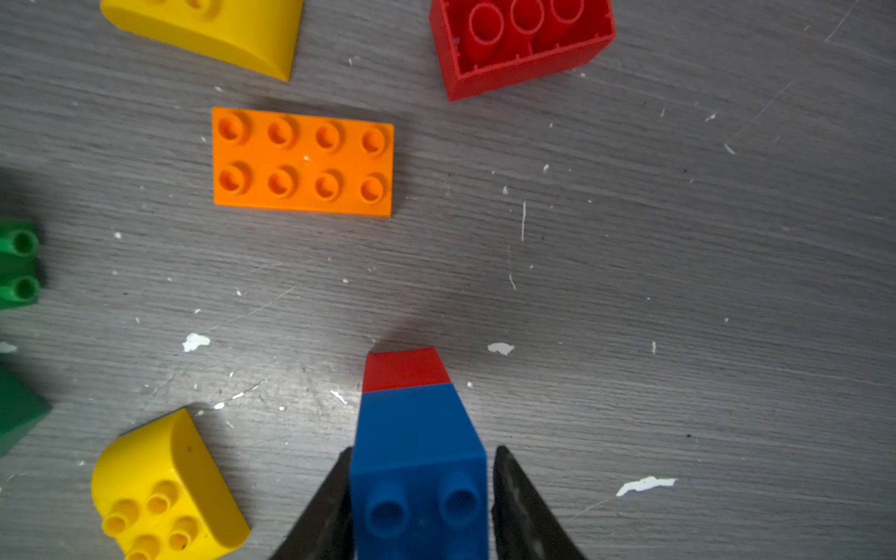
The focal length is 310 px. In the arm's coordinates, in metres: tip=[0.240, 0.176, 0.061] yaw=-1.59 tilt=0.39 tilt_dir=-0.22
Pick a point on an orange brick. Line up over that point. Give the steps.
Orange brick: at (303, 162)
Going straight down, the gripper lands at: (433, 461)
Offset right in the picture ≈ -0.045 m
Offset up in the picture ≈ 0.088 m
Picture right, in the arm's axes = (cos(yaw), sin(yaw)) = (cos(-1.59), sin(-1.59)) = (-0.019, -1.000)
Picture up, in the arm's axes = (-sin(yaw), cos(yaw)) = (1.000, -0.019)
Move = offset right * picture right + offset up * picture up = -0.045 * (-0.019, -1.000) + 0.088 * (1.000, -0.019) = (0.089, 0.043) m
New position = tip + move = (0.240, 0.176) + (0.089, 0.043) = (0.329, 0.219) m
Distance to move = sqrt(0.089^2 + 0.043^2) = 0.099 m
Lined up to begin with (within 0.02 m)? 0.099 >= 0.02, so no
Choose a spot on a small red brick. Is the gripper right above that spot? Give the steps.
Small red brick: at (404, 369)
Going straight down, the gripper lands at: (433, 461)
Offset right in the picture ≈ -0.009 m
Offset up in the picture ≈ 0.020 m
Picture right, in the arm's axes = (cos(yaw), sin(yaw)) = (cos(-1.59), sin(-1.59)) = (-0.019, -1.000)
Picture up, in the arm's axes = (-sin(yaw), cos(yaw)) = (1.000, -0.019)
Move = offset right * picture right + offset up * picture up = -0.009 * (-0.019, -1.000) + 0.020 * (1.000, -0.019) = (0.020, 0.009) m
New position = tip + move = (0.240, 0.176) + (0.020, 0.009) = (0.260, 0.185) m
Distance to move = sqrt(0.020^2 + 0.009^2) = 0.022 m
Lined up (within 0.02 m)? 0.022 >= 0.02, so no
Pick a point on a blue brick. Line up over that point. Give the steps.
Blue brick: at (412, 421)
Going straight down, the gripper lands at: (433, 461)
Offset right in the picture ≈ -0.007 m
Offset up in the picture ≈ 0.019 m
Picture right, in the arm's axes = (cos(yaw), sin(yaw)) = (cos(-1.59), sin(-1.59)) = (-0.019, -1.000)
Picture up, in the arm's axes = (-sin(yaw), cos(yaw)) = (1.000, -0.019)
Move = offset right * picture right + offset up * picture up = -0.007 * (-0.019, -1.000) + 0.019 * (1.000, -0.019) = (0.019, 0.007) m
New position = tip + move = (0.240, 0.176) + (0.019, 0.007) = (0.259, 0.183) m
Distance to move = sqrt(0.019^2 + 0.007^2) = 0.02025 m
Lined up to begin with (within 0.02 m)? 0.02025 >= 0.02, so no
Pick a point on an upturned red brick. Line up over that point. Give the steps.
Upturned red brick: at (523, 43)
Going straight down, the gripper lands at: (433, 461)
Offset right in the picture ≈ 0.033 m
Offset up in the picture ≈ 0.132 m
Picture right, in the arm's axes = (cos(yaw), sin(yaw)) = (cos(-1.59), sin(-1.59)) = (-0.019, -1.000)
Picture up, in the arm's axes = (-sin(yaw), cos(yaw)) = (1.000, -0.019)
Move = offset right * picture right + offset up * picture up = 0.033 * (-0.019, -1.000) + 0.132 * (1.000, -0.019) = (0.131, -0.036) m
New position = tip + move = (0.240, 0.176) + (0.131, -0.036) = (0.371, 0.140) m
Distance to move = sqrt(0.131^2 + (-0.036)^2) = 0.136 m
Lined up to begin with (within 0.02 m)? 0.136 >= 0.02, so no
